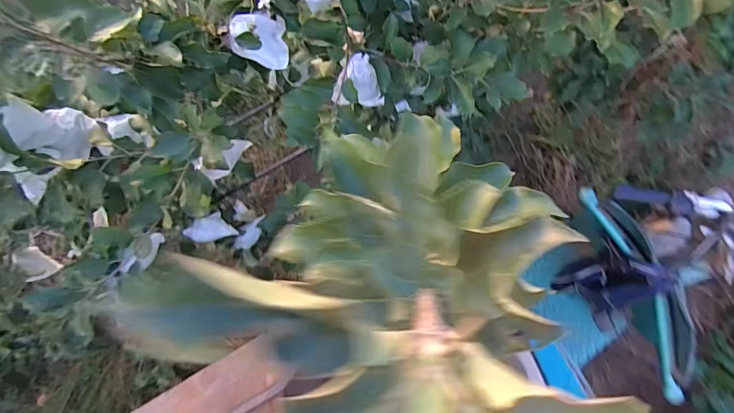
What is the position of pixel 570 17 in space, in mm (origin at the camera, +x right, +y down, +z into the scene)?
(355, -330, 692)

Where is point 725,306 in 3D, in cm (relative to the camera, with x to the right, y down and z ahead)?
(154.4, 43.0, 172.8)

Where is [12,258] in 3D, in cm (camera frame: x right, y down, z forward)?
(-87.2, 12.7, 110.3)

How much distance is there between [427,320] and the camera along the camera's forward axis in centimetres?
20.3

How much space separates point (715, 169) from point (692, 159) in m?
0.126

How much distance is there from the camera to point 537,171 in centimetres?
172.9

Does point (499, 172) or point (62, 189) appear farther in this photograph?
point (62, 189)

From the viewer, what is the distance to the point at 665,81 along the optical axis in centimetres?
110.6

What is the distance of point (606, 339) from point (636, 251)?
1.742ft

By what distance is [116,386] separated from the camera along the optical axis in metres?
1.863

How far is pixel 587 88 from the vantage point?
1222 millimetres

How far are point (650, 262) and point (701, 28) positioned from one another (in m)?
1.119

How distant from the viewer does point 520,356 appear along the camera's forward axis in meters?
1.259

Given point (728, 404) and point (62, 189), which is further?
point (728, 404)

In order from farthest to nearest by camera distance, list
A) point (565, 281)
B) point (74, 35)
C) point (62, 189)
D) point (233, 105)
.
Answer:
1. point (233, 105)
2. point (565, 281)
3. point (62, 189)
4. point (74, 35)

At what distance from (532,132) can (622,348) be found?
106.9 centimetres

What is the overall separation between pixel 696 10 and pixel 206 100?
91.1cm

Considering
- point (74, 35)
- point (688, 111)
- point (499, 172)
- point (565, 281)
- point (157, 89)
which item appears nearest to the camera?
point (499, 172)

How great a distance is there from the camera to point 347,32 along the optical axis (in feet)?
2.780

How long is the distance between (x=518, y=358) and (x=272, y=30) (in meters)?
1.097

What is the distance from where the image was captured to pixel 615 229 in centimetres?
125.8

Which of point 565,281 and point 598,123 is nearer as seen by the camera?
point 565,281

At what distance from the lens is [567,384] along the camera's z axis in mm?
1219
